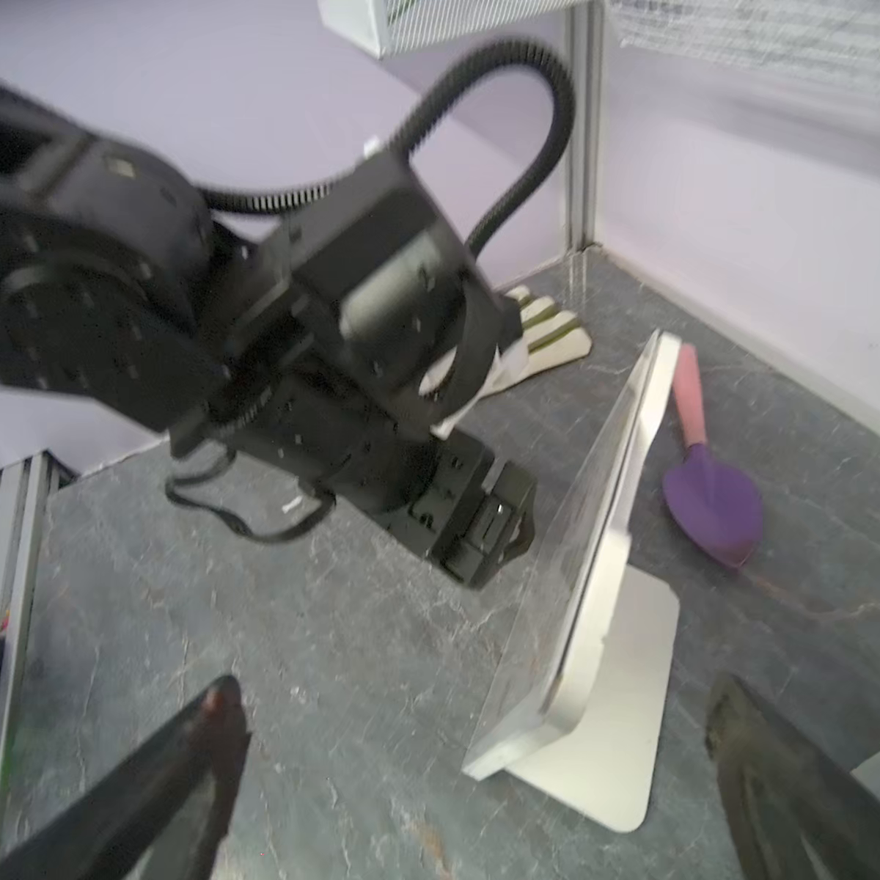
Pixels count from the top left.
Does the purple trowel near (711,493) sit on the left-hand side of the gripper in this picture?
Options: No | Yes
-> No
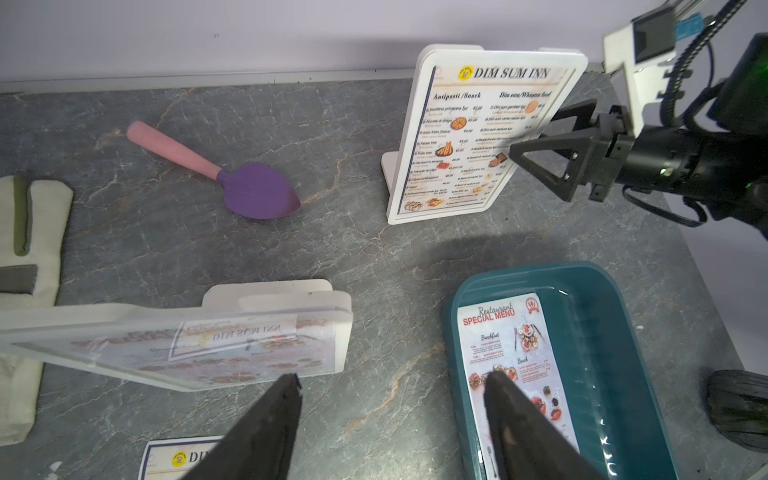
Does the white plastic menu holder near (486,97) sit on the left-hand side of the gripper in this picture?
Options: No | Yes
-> No
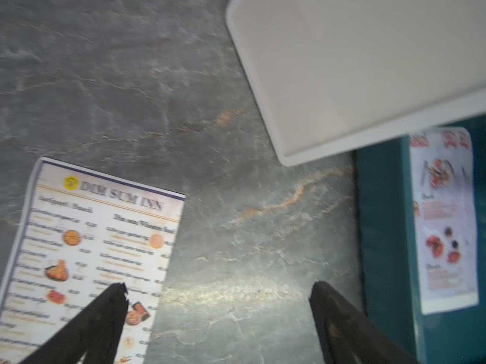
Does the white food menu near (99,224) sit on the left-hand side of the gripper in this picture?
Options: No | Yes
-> Yes
